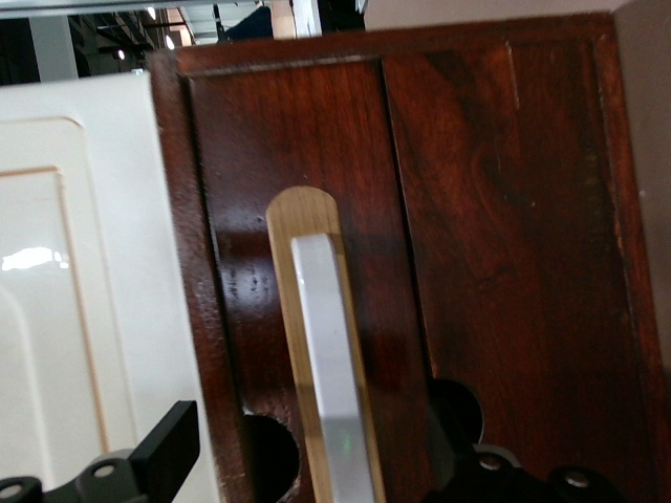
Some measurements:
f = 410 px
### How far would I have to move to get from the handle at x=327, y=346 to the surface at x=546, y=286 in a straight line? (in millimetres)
roughly 102 mm

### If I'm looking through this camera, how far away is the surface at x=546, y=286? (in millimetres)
Approximately 173 mm.

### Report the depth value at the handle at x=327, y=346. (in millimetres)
That's 135 mm.

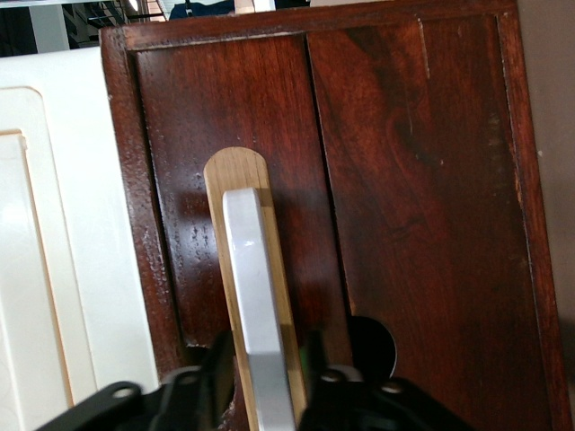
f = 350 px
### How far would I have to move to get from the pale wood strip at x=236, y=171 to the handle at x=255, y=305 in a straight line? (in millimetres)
roughly 60 mm

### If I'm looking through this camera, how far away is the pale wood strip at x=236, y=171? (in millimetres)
Approximately 155 mm.

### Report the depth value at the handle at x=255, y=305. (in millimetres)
That's 131 mm.

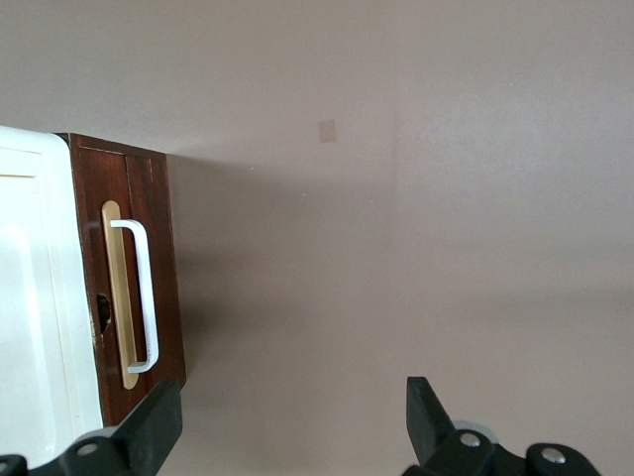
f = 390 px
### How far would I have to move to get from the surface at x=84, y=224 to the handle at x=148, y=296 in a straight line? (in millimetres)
roughly 101 mm

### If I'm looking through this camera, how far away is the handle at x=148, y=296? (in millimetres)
Approximately 417 mm.

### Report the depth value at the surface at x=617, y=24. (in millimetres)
That's 513 mm.

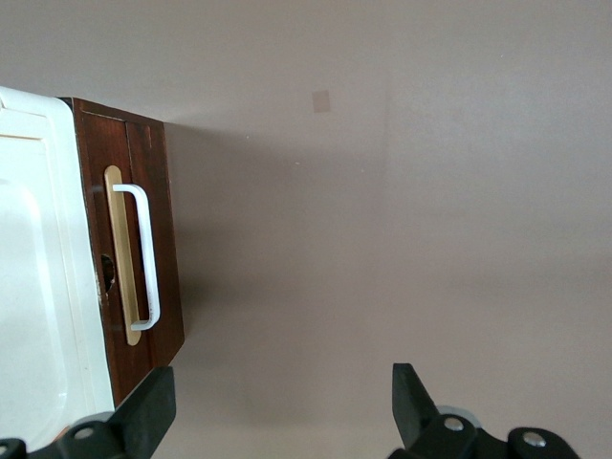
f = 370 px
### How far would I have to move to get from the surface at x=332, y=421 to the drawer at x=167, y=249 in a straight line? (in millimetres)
roughly 401 mm

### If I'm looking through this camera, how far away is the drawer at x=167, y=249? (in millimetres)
Approximately 542 mm.

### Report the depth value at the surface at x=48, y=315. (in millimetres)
That's 307 mm.

